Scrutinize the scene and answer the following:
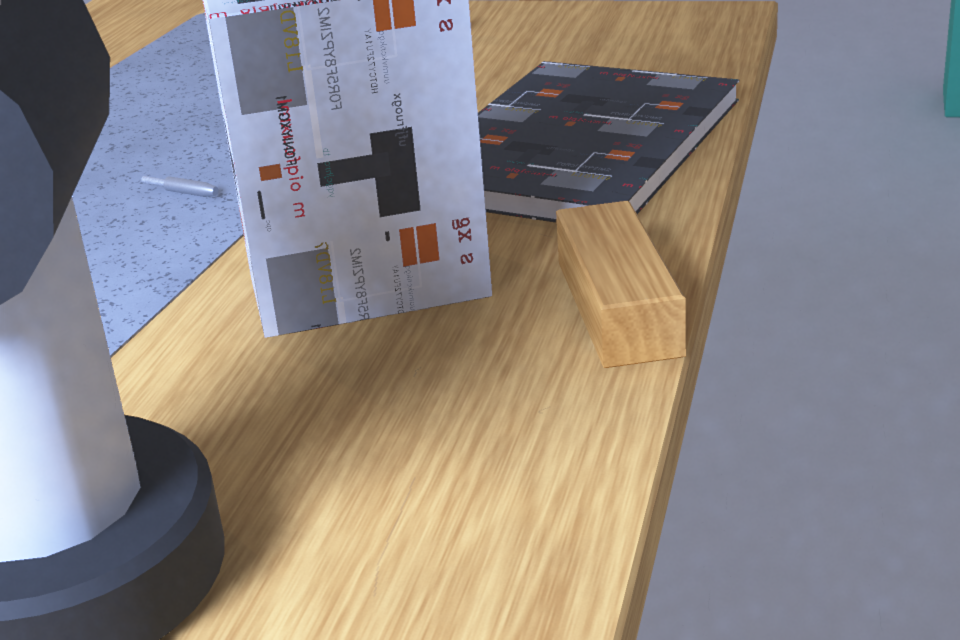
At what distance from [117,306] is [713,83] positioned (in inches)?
14.66

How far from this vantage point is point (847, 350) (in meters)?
2.071

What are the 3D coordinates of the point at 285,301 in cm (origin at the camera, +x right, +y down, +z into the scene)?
(-8.5, -0.8, 61.3)

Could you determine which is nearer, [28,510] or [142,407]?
[28,510]

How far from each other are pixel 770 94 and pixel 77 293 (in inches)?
107.43

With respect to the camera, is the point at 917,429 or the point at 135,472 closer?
the point at 135,472

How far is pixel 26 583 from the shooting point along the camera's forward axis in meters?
0.426

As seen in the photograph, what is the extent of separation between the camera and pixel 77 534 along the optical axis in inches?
17.32

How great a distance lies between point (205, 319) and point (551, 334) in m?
0.161

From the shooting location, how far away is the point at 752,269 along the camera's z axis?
2.314 m

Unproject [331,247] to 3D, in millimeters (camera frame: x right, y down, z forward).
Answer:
(-64, -31, 606)

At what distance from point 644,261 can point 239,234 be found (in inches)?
8.98

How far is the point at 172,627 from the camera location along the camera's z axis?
1.473 ft

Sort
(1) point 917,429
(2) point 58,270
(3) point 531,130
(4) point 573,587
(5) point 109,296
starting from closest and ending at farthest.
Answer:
(2) point 58,270
(4) point 573,587
(5) point 109,296
(3) point 531,130
(1) point 917,429

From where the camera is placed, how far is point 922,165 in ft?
8.606

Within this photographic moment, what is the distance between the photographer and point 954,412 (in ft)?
6.268

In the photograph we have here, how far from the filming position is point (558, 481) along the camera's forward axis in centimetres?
51.0
